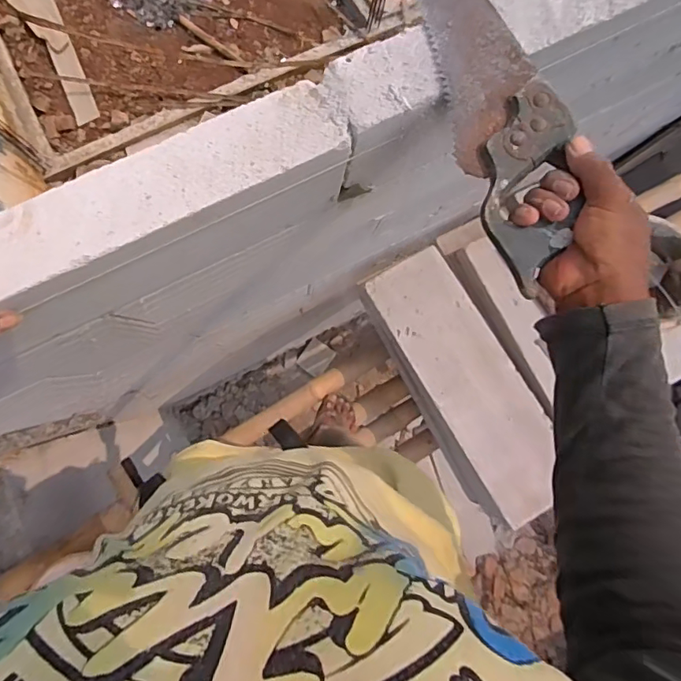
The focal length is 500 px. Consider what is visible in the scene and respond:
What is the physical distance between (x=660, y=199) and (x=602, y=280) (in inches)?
60.59

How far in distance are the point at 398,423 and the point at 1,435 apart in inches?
38.79

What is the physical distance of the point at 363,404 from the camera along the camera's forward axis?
1448 mm

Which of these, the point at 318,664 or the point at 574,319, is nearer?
the point at 318,664

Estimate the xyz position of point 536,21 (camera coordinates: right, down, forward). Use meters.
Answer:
(0.183, -0.298, 0.436)

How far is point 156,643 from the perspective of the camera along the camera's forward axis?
0.210m

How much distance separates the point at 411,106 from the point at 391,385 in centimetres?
109.2

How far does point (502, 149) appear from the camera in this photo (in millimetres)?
397

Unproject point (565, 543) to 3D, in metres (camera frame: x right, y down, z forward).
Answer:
(0.153, 0.133, 0.398)

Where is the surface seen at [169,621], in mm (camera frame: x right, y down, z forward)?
(-69, 108, 221)

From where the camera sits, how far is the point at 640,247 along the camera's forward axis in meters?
0.365

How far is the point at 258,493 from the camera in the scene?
350mm

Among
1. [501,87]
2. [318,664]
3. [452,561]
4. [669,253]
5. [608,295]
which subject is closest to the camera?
[318,664]

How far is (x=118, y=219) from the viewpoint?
39.9cm

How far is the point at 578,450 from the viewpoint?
0.385 m

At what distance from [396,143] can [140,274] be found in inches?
11.45

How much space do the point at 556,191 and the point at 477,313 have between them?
860mm

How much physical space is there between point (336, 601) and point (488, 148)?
0.334 metres

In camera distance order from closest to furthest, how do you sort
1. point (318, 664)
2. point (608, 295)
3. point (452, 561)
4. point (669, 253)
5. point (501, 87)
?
point (318, 664) < point (608, 295) < point (501, 87) < point (452, 561) < point (669, 253)

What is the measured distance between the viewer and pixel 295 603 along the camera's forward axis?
0.231 meters

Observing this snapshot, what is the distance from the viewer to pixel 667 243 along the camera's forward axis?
4.031 ft

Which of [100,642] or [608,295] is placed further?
[608,295]

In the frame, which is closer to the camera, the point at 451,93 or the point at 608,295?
the point at 608,295
